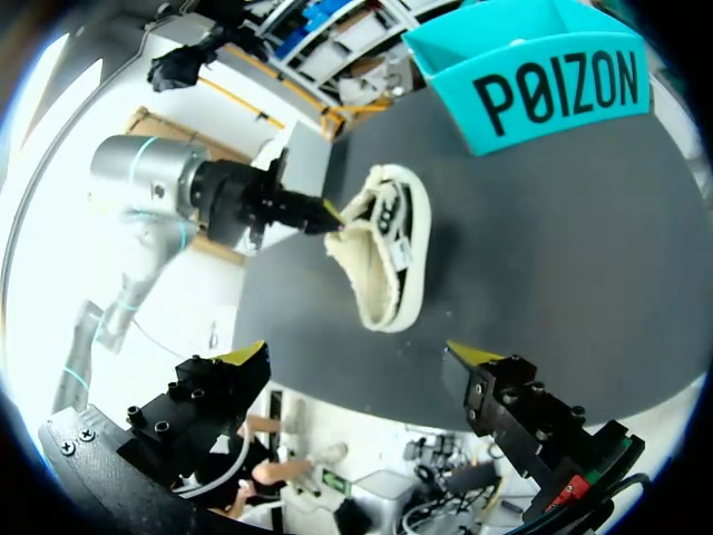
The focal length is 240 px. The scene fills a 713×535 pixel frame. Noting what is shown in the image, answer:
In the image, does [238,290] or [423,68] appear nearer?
[423,68]

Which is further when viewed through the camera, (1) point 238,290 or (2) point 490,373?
(1) point 238,290

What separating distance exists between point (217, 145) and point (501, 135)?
183.3 cm

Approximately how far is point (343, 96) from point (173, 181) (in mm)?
2529

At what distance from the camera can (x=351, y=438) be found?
1.089 metres

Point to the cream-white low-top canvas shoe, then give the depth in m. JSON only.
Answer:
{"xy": [384, 251], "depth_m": 0.265}

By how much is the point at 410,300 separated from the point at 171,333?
4.903 feet

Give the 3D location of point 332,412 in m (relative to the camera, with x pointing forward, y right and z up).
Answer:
(1.250, -0.154, -0.915)

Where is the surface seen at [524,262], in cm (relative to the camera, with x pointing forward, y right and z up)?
(22.2, 19.0, 0.2)

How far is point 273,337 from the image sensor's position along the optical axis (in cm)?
52.6

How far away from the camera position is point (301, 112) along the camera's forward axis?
189.2cm

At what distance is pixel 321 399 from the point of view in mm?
362

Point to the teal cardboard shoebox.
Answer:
(535, 78)

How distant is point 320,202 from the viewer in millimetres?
265

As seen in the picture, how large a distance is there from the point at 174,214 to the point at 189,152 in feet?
0.240

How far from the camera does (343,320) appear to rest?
0.387 m

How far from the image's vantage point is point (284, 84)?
1617mm

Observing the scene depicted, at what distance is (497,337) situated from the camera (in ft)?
0.720

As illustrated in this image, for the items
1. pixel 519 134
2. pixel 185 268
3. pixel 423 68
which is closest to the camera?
pixel 423 68
